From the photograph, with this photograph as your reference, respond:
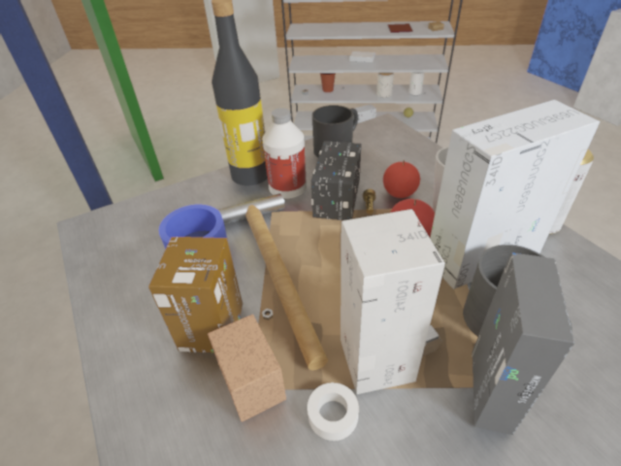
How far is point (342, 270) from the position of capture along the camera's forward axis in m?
0.44

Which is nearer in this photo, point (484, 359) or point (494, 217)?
point (484, 359)

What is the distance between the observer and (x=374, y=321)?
1.277 ft

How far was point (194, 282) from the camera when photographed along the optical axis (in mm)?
447

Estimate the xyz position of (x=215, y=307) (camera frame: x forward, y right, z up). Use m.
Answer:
(0.463, -0.103, -0.081)

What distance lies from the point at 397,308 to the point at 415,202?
26.6 centimetres

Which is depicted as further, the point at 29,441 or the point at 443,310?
the point at 29,441

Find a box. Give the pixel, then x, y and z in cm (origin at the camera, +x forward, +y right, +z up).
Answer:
(386, 297), at (36.9, 6.6, -5.6)

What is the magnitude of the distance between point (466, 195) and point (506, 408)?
230 millimetres

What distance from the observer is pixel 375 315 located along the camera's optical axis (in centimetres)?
38.3

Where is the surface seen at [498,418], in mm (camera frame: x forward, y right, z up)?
(425, 188, -186)

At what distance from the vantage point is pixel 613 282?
22.94 inches

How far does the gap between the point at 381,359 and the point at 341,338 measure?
0.09m

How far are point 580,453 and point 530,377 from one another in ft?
0.46

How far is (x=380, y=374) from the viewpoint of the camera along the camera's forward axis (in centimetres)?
45.9

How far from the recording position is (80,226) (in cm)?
72.0

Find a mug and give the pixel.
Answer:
(333, 129)

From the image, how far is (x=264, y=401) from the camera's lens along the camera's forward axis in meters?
0.46

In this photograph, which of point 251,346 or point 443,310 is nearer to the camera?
point 251,346
